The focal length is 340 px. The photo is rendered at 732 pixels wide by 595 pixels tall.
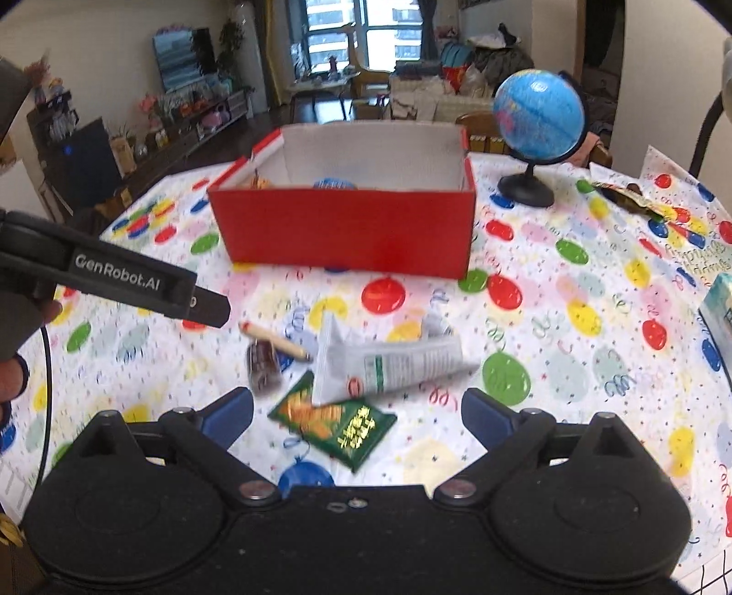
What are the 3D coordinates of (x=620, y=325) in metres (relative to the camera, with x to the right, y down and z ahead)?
(0.271, 0.014, 0.279)

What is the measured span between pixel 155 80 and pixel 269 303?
356.8 cm

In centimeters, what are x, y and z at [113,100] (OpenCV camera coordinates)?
(-211.4, -180.4, 190.6)

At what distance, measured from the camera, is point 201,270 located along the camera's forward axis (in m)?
0.39

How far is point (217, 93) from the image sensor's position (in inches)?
125.44

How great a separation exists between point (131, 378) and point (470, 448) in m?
0.32

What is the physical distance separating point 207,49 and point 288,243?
4.36 metres

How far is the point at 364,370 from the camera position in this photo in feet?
0.78

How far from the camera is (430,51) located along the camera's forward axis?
3.51 m

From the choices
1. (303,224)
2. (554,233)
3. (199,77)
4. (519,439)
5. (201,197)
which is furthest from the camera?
(199,77)

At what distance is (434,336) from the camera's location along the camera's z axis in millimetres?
259

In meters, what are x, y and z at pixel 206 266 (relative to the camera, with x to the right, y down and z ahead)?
(-0.193, -0.057, 0.397)

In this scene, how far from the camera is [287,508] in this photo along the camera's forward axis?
51mm

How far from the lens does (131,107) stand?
213.4 cm

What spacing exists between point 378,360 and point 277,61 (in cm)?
501.8

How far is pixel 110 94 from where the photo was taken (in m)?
1.85

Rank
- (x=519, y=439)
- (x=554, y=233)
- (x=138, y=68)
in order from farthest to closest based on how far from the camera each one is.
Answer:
(x=138, y=68) > (x=554, y=233) > (x=519, y=439)

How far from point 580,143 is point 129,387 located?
25.25 inches

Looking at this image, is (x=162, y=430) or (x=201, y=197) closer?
(x=162, y=430)

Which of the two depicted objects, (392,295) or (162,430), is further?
(392,295)

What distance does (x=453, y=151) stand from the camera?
42.7 cm

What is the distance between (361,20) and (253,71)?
5.330 feet

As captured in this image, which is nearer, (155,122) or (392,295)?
(392,295)
